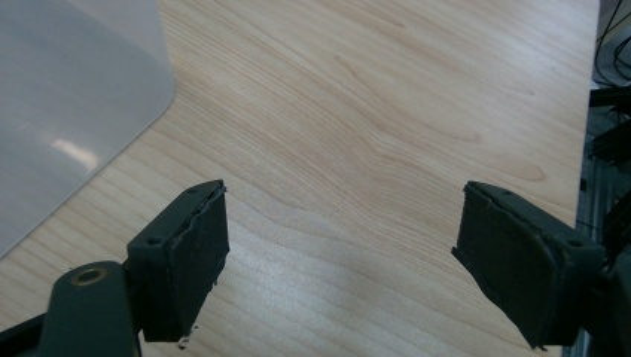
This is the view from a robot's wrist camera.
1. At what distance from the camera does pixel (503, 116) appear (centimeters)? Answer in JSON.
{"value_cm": 20.0}
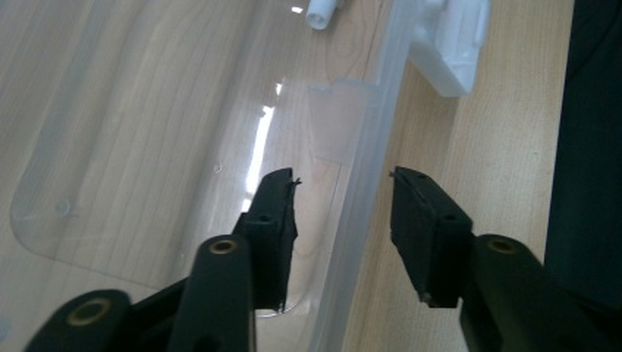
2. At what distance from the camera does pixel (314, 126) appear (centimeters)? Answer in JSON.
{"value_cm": 18.4}
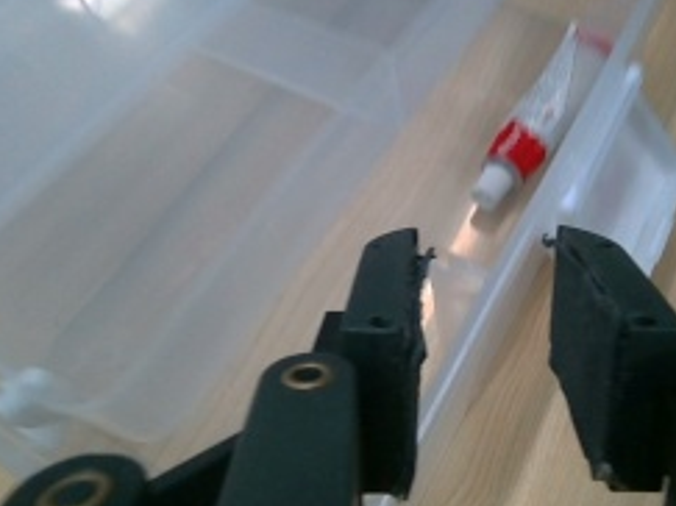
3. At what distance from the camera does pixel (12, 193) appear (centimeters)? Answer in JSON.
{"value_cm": 34.2}
